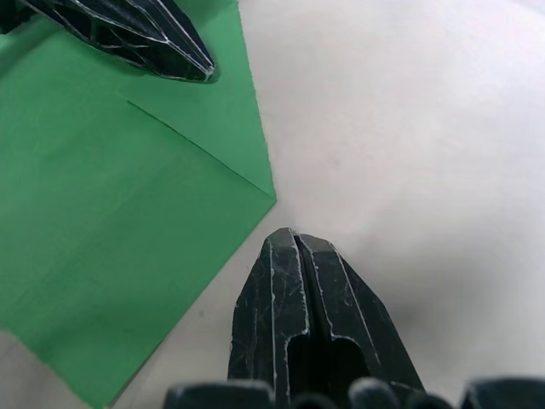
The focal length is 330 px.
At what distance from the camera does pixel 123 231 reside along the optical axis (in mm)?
106

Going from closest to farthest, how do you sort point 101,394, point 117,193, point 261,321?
point 261,321
point 101,394
point 117,193

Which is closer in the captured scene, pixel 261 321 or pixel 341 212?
pixel 261 321

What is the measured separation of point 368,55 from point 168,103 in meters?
0.077

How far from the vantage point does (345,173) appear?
0.110 metres

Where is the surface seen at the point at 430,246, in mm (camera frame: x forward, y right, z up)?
(98, 47, -13)

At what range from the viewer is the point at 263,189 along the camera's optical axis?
111 millimetres

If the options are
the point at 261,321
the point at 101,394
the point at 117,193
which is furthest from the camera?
the point at 117,193

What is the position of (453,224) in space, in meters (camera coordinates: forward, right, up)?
(0.100, 0.055, -0.007)

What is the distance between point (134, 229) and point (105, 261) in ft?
0.041

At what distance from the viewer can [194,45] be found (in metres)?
0.116

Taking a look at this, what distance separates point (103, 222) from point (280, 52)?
0.291 feet

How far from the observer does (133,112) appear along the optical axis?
0.124 metres

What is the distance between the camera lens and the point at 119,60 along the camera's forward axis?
0.419 ft

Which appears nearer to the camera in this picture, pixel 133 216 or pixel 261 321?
pixel 261 321

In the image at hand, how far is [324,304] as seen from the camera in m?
0.063

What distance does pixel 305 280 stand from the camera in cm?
7.0

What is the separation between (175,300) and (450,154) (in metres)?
0.098

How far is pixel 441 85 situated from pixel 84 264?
5.30 inches

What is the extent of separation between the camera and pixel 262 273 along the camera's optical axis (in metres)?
0.072

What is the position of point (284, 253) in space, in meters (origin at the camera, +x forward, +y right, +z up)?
(0.076, 0.003, -0.012)

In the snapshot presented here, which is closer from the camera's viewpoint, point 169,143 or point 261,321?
point 261,321

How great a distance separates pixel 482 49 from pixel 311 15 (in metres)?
0.066
